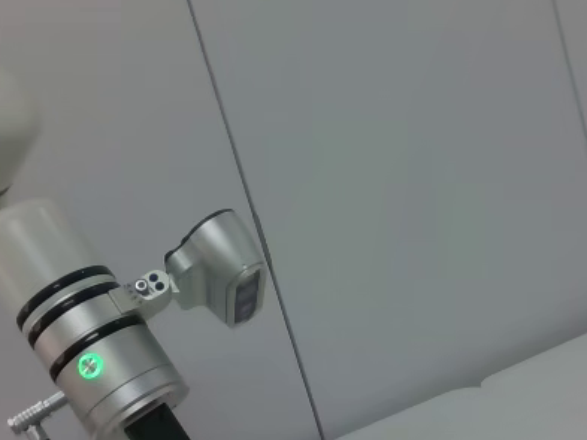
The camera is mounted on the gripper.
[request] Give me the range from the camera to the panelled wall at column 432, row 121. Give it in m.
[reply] 0.955 meters
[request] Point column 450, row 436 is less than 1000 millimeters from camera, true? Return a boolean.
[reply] true
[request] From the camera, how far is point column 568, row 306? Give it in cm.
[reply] 100.2 centimeters
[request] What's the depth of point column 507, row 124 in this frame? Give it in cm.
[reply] 98.4 centimeters
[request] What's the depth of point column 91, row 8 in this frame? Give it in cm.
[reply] 84.8 centimeters
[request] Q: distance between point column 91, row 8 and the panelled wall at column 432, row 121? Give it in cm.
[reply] 35.8 centimeters
